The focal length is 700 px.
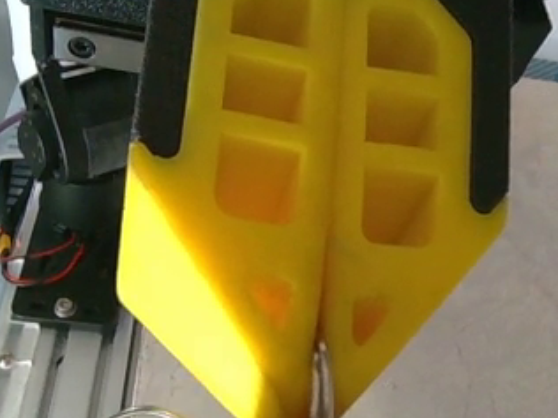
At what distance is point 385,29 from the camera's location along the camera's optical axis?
9.8 cm

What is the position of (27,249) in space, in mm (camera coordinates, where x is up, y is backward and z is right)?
(-29, -491, -179)

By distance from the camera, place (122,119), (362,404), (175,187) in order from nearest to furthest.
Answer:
(175,187) → (122,119) → (362,404)

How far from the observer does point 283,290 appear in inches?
3.24

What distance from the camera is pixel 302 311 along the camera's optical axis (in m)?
0.082

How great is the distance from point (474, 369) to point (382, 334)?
44.5 cm

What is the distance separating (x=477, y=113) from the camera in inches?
3.74

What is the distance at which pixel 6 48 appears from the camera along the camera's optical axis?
24.71 inches

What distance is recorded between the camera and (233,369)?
8.5cm

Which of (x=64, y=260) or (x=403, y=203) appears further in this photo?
(x=64, y=260)

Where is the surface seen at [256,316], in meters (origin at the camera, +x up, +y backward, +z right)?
(-0.013, -0.081, -0.003)

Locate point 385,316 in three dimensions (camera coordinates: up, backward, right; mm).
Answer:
(-13, -85, 13)

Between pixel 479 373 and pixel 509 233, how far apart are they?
146 mm

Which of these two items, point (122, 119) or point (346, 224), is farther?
point (122, 119)

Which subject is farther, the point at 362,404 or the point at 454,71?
the point at 362,404

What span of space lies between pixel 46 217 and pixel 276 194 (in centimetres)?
43.6

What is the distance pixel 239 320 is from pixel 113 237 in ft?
1.379

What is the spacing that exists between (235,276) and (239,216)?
12 millimetres

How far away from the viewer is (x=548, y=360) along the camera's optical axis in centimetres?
51.5

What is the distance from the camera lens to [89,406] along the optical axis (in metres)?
0.429

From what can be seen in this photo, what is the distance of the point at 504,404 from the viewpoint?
48.5cm

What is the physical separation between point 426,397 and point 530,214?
0.725ft

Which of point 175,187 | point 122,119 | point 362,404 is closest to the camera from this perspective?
point 175,187
